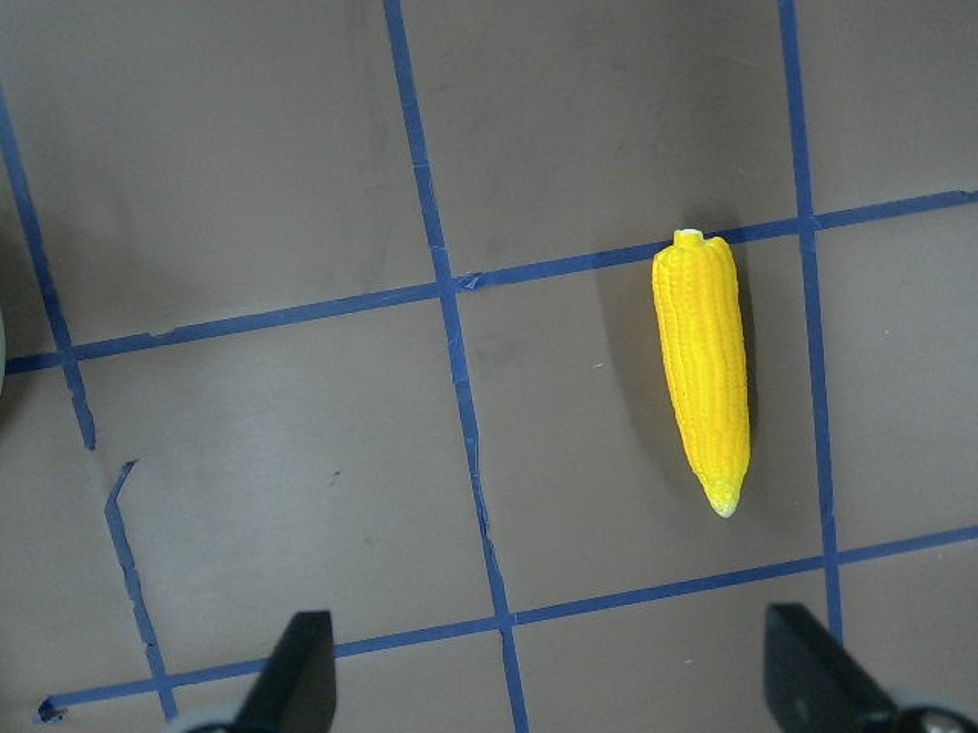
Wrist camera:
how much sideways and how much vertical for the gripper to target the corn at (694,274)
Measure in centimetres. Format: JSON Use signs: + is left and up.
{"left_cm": -10.6, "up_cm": 8.6}

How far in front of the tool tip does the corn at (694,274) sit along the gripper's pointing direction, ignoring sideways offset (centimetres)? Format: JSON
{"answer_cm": 27.2}

